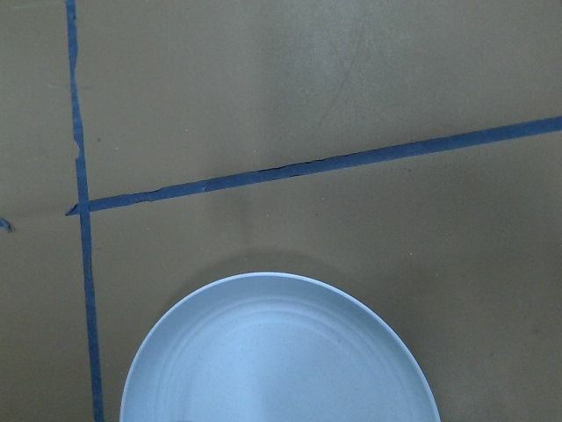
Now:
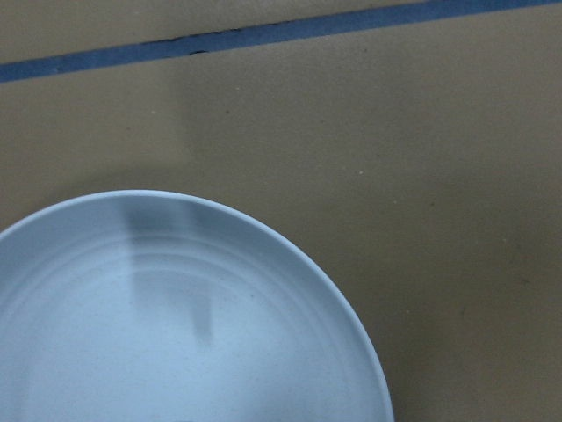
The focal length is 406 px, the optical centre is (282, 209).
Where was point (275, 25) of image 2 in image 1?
[347, 156]
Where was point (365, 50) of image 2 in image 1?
[409, 170]
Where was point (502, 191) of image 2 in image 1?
[514, 265]
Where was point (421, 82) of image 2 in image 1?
[450, 190]
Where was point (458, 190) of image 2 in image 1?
[482, 265]
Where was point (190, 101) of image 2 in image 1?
[292, 208]
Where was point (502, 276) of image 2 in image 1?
[518, 326]
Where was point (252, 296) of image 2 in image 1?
[339, 340]
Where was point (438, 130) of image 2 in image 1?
[464, 223]
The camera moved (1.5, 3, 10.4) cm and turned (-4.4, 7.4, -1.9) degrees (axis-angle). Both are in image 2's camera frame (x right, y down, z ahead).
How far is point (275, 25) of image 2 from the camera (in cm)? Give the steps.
Same point in image 1: (347, 156)
Lens distortion: small
Corrected for the turn = (347, 156) rotated by (4.4, -7.4, 1.9) degrees = (297, 126)
Shift in y = 126 - 25 = 101 px
Pixels from centre = 126 - 209 = -83 px
Depth = (focal length * move down - pixels from centre * move ahead) / shift = (406 * 3 - (-83) * 10.4) / 101 = (1218 - (-863.2)) / 101 = 2081.2 / 101 = 20.6 cm
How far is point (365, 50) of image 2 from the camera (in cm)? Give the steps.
Same point in image 1: (409, 170)
Lens distortion: small
Corrected for the turn = (409, 170) rotated by (4.4, -7.4, 1.9) degrees = (356, 143)
Shift in y = 143 - 50 = 93 px
Pixels from centre = 143 - 209 = -66 px
Depth = (focal length * move down - pixels from centre * move ahead) / shift = (406 * 3 - (-66) * 10.4) / 93 = (1218 - (-686.4)) / 93 = 1904.4 / 93 = 20.5 cm
